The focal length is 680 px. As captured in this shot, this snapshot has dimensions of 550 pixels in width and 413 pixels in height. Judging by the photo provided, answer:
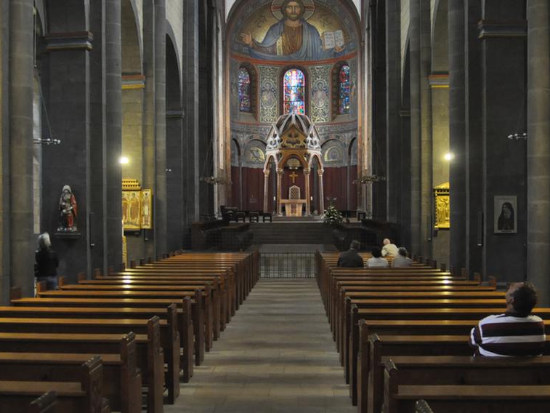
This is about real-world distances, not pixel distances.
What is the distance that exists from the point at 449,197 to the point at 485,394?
1403 cm

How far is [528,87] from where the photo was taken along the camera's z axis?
10526mm

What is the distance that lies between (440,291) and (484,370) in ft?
15.9

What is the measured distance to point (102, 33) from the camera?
15.1 meters

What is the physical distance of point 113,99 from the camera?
15817 millimetres

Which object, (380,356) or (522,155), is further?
(522,155)

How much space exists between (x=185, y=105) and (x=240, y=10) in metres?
19.6

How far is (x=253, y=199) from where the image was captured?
46.6m

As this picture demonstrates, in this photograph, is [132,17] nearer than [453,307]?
No

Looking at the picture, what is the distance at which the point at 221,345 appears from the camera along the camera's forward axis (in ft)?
30.8

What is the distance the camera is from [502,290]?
526 inches

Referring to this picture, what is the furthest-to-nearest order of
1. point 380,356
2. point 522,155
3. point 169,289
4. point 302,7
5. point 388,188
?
point 302,7, point 388,188, point 522,155, point 169,289, point 380,356

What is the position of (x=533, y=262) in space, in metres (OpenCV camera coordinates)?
(3.89, 0.84, 10.32)

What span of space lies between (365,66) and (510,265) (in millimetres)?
27873

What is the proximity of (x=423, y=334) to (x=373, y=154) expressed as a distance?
1063 inches

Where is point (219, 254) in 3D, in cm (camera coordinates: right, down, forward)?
(-158, 136, 1935)

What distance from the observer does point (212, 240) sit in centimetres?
2652

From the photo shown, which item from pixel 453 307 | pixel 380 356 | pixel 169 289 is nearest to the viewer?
pixel 380 356

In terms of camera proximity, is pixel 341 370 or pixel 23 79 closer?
pixel 341 370

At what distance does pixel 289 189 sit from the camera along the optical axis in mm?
40856

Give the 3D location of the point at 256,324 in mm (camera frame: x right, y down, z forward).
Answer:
(-299, 1941, 11144)

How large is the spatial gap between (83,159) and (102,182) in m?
1.01

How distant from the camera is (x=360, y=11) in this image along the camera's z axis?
42.4 metres
